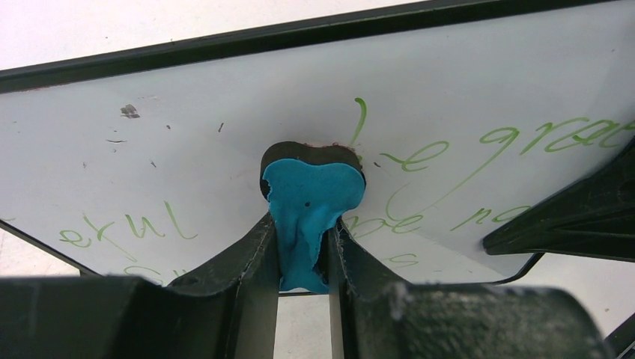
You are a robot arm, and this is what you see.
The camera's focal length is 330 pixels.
Q1. Give me the depth of the spot at <269, 197>. Report lengths in millimetres. Roughly is fine. Return JSON.
A1. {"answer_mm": 120}

Q2. What's the depth of the whiteboard near <187, 142> in this frame? Report lengths in millimetres. Roughly is fine. Return JSON.
A2. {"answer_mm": 127}

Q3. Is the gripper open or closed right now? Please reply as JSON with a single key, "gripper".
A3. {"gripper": "closed"}

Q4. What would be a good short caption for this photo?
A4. Gripper wiping a marked whiteboard

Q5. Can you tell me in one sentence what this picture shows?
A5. A black gripper is holding a soft teal and black object against a white board with a dark edge and green handwriting on it.

